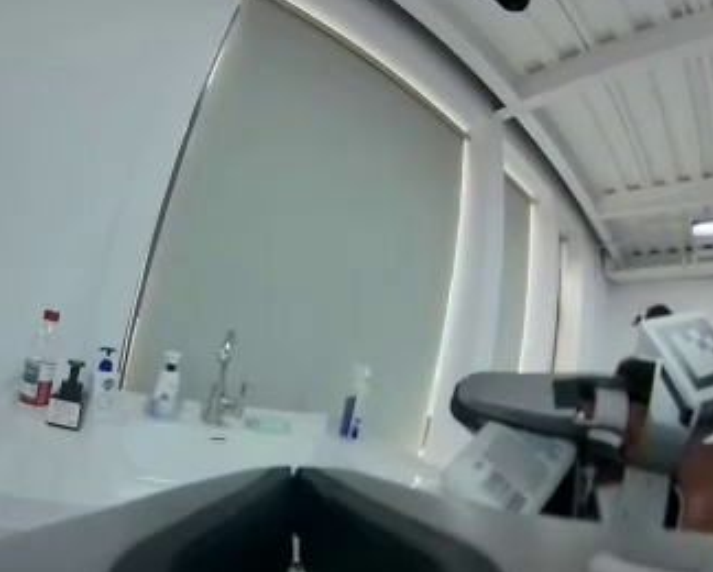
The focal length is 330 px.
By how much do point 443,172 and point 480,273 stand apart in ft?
1.918

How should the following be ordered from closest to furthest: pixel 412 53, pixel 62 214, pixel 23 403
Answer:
pixel 23 403 → pixel 62 214 → pixel 412 53

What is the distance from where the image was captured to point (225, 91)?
1.041 metres

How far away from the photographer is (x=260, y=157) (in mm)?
1118

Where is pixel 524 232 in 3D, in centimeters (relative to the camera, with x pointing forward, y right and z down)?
(248.2, 128.2, -40.8)

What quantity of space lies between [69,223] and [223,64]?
0.823m

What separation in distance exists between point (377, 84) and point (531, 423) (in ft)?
5.679

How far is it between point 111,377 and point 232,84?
1071 millimetres

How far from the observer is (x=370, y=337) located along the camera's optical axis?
1415 mm

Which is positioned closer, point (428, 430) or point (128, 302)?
point (128, 302)

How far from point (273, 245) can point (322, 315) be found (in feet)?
1.073

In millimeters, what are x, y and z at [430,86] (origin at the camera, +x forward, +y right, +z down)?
(1715, 437, -1085)

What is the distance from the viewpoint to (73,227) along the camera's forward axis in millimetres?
624

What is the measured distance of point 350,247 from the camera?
136.1cm

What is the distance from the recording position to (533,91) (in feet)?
5.930

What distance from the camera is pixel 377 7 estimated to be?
139.8cm

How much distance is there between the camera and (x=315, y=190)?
1263mm

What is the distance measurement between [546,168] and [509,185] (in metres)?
0.465

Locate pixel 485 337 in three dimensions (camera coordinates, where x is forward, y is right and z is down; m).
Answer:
(1.744, 0.683, 0.265)

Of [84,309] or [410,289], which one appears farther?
[410,289]

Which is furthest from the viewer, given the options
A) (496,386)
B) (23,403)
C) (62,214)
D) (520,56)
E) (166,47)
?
(520,56)

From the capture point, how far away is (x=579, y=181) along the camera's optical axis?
2535 mm

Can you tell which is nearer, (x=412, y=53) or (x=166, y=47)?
(x=166, y=47)
